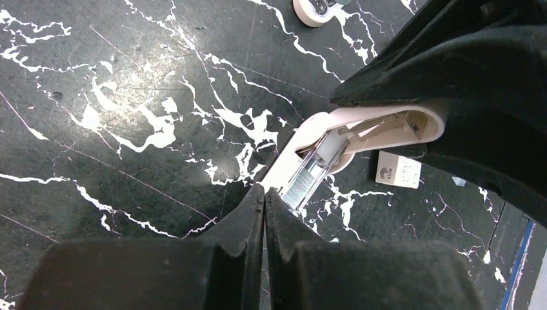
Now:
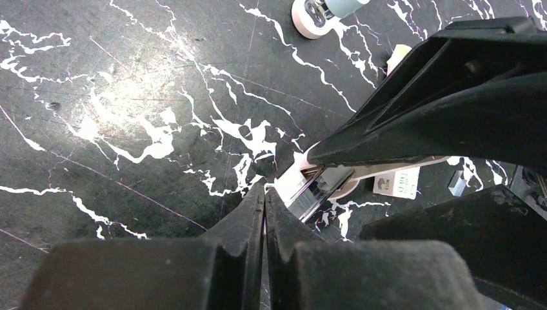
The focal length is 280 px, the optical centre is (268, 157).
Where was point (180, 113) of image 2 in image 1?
[181, 103]
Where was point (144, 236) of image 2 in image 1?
[147, 224]
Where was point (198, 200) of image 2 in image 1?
[201, 189]
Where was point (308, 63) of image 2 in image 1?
[310, 52]
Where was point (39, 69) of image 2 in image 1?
[41, 58]
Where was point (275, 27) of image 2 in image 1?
[276, 15]
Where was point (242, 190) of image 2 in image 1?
[244, 179]
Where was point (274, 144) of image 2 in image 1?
[276, 133]
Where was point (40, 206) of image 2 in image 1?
[45, 195]
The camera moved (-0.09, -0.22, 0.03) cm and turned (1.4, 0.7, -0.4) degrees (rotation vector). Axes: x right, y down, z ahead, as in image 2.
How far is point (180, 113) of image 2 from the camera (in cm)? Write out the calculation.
In image 1: (181, 103)
Lens distortion: small
Corrected for the turn = (181, 103) rotated by (-1.4, -0.7, 0.4) degrees = (178, 109)
Shift in y = 109 - 113 = -4 px, too small to triangulate
Depth: about 13.8 cm
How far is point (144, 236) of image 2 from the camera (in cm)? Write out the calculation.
In image 1: (147, 224)
Lens distortion: small
Corrected for the turn = (147, 224) rotated by (-1.4, -0.7, 0.4) degrees = (142, 231)
Shift in y = 231 - 236 = -5 px, too small to triangulate
Depth: about 13.0 cm
